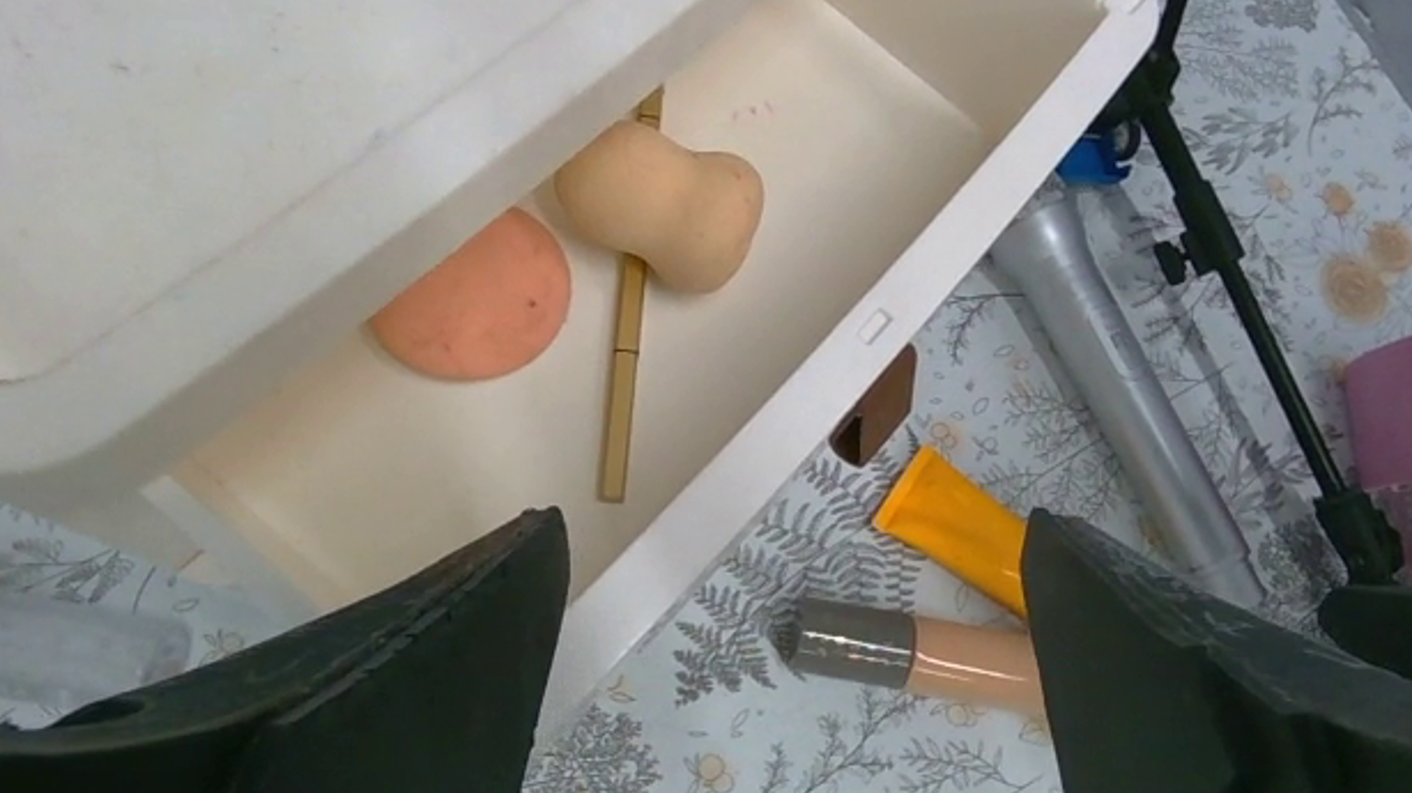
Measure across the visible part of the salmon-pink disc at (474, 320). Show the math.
True size: about 5.0 cm
Opposite edges: (411, 370), (563, 251)
Size in the image = sqrt((563 - 411)^2 + (370 - 251)^2) = 193 px
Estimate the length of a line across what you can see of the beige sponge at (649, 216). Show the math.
True size: about 3.2 cm
Opposite edges: (626, 255), (692, 149)
Size in the image = sqrt((692 - 626)^2 + (255 - 149)^2) = 125 px
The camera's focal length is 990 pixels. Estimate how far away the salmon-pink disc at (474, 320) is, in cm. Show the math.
Depth = focal length * true size / size in the image = 990 * 5.0 / 193 = 25.6 cm
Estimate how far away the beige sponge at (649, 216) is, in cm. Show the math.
Depth = focal length * true size / size in the image = 990 * 3.2 / 125 = 25.3 cm
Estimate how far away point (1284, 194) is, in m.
0.54
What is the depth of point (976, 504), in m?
0.43
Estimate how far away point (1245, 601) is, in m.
0.43
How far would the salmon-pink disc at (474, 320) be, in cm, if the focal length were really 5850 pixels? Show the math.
Depth = focal length * true size / size in the image = 5850 * 5.0 / 193 = 151.6 cm
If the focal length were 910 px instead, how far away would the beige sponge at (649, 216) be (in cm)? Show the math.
Depth = focal length * true size / size in the image = 910 * 3.2 / 125 = 23.3 cm
